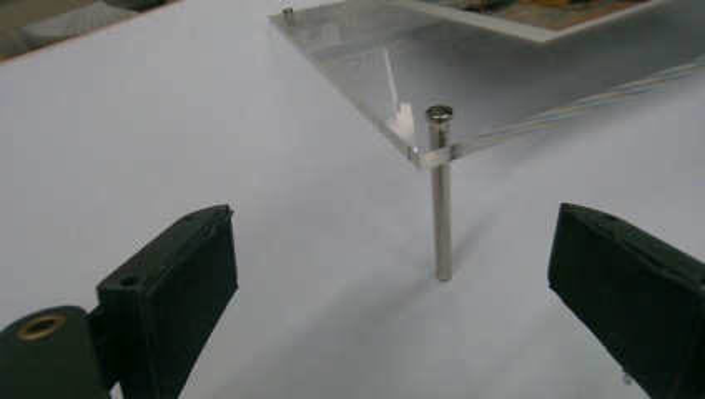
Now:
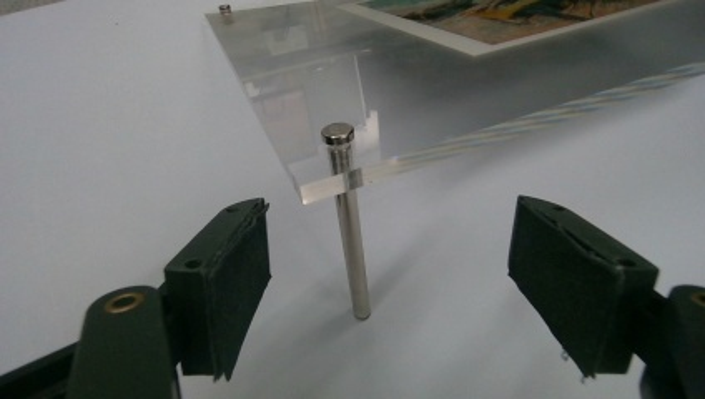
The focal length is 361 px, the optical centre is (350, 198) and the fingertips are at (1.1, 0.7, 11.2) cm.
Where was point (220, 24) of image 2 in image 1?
[285, 26]
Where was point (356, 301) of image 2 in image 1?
[440, 264]
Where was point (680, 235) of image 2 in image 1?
out of view
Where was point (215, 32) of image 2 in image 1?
[282, 33]
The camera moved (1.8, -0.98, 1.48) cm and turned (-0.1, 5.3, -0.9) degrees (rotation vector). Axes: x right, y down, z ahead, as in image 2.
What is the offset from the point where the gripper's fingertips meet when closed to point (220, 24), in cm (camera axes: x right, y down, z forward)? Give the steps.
In image 1: (285, 26)
Lens distortion: small
Corrected for the turn = (285, 26) rotated by (0.1, -5.3, 0.9) degrees = (253, 20)
Shift in x = 253 - 220 = 33 px
Pixels from centre = 253 - 350 = -97 px
Depth = (focal length * move right - pixels from centre * move ahead) / shift = (361 * 1.8 - (-97) * 1.48) / 33 = (649.8 - (-143.56)) / 33 = 793.36 / 33 = 24.0 cm
Right of the camera ~ -8.8 cm
Down from the camera ~ -11.8 cm
From the fingertips = (right, down, depth) - fingertips = (-8.8, -11.8, 24.0) - (1.1, 0.7, 11.2) = (-9.9, -12.5, 12.8) cm
Between the fingers? no
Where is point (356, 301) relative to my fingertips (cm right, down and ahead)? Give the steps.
In image 1: (440, 264)
Lens distortion: small
Corrected for the turn = (440, 264) rotated by (0.1, -5.3, 0.9) degrees = (404, 263)
Shift in x = 404 - 356 = 48 px
Pixels from centre = 404 - 350 = 54 px
Depth = (focal length * move right - pixels from centre * move ahead) / shift = (361 * 1.8 - 54 * 1.48) / 48 = (649.8 - 79.92) / 48 = 569.88 / 48 = 11.9 cm
Right of the camera = (x - centre x) * depth / focal length = (356 - 350) * 11.9 / 361 = 0.2 cm
Down from the camera = (y - centre y) * depth / focal length = (301 - 198) * 11.9 / 361 = 3.4 cm
From the fingertips = (right, down, depth) - fingertips = (0.2, 3.4, 11.9) - (1.1, 0.7, 11.2) = (-0.9, 2.7, 0.7) cm
Between the fingers? no
